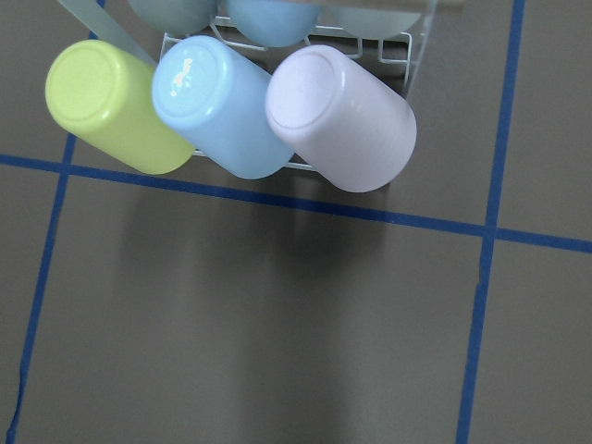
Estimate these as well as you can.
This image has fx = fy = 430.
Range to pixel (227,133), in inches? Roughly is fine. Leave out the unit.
10
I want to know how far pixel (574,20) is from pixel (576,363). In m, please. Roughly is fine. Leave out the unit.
0.30
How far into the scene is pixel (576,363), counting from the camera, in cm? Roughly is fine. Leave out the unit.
35
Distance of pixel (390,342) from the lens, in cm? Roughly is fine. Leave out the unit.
37
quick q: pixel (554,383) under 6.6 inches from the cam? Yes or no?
no
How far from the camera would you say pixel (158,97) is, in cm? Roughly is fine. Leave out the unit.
24
